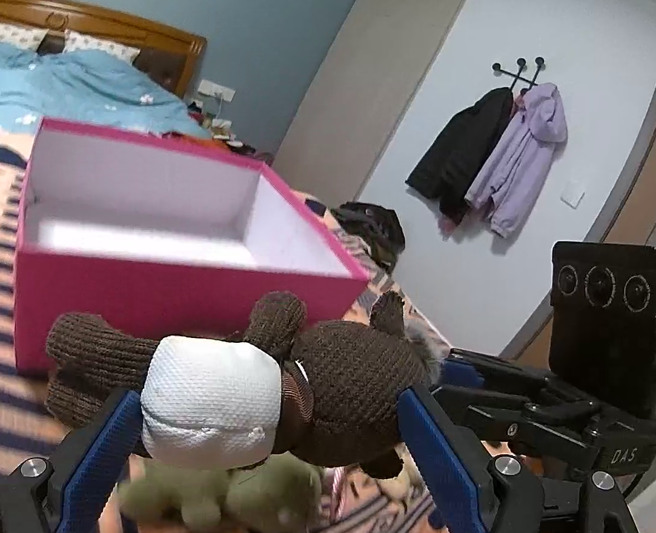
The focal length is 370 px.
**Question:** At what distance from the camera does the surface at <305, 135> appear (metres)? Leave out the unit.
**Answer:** 2.409

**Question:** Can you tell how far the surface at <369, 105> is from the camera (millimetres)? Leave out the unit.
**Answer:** 2052

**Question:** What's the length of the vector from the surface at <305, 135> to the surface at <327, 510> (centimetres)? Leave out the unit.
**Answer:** 242.7

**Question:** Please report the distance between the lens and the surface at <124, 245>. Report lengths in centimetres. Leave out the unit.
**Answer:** 35.2

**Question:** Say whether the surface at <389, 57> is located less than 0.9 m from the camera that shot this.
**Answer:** nope

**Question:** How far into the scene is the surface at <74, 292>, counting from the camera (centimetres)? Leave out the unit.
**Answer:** 17.5

